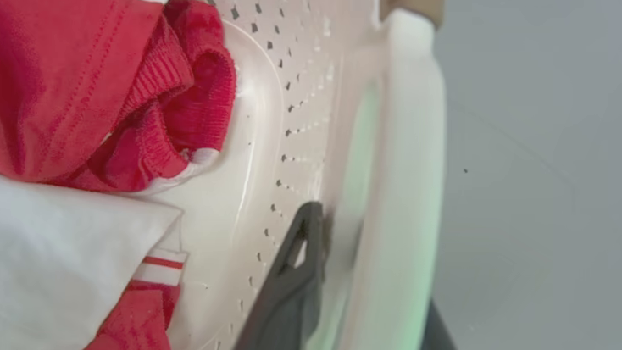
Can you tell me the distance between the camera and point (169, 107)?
0.768 feet

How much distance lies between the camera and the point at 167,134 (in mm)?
233

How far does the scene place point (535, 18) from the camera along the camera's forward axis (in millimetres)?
228

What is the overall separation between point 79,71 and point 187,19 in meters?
0.060

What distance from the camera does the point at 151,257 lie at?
0.229m

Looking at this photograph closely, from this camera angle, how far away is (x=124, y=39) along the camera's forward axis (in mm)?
201

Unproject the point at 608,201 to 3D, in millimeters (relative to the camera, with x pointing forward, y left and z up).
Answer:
(227, -169, -15)

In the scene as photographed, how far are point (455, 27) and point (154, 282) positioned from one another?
21.3 centimetres

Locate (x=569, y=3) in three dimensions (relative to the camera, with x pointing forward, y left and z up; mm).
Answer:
(229, -146, 97)

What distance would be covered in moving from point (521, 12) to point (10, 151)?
0.266m

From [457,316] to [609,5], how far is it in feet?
0.648

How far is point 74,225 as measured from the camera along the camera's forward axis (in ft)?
0.676

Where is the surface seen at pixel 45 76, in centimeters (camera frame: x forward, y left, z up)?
(18.9, 11.6, 4.3)

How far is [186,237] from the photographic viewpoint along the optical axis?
24.1 centimetres

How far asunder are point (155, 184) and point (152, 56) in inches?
2.75

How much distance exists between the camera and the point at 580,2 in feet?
0.754

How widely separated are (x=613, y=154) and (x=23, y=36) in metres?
0.302

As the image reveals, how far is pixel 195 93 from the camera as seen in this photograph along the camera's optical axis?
0.232 m
